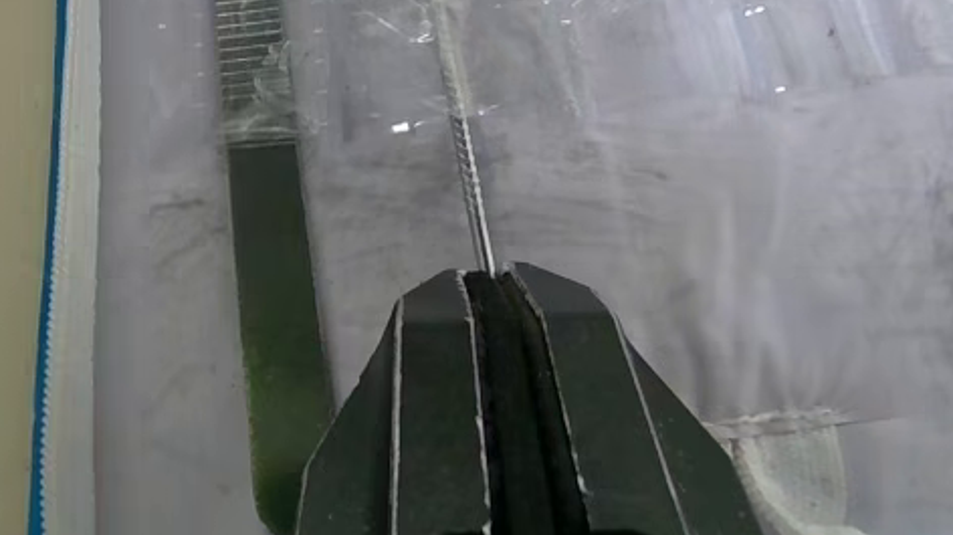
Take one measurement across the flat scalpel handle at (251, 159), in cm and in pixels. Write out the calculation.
Actual size ≈ 1.1 cm
Opposite edges: (226, 162), (296, 156)
Size in the image = √((296 − 226)² + (162 − 156)²) = 70 px
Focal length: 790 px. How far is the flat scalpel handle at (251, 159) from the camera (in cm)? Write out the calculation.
Depth = focal length × actual size ÷ size in the image = 790 × 1.1 ÷ 70 = 12.4 cm
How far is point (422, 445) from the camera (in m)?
0.06
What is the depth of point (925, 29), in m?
0.13
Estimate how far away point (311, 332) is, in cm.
10.9
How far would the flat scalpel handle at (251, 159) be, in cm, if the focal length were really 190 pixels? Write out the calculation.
Depth = focal length × actual size ÷ size in the image = 190 × 1.1 ÷ 70 = 3.0 cm
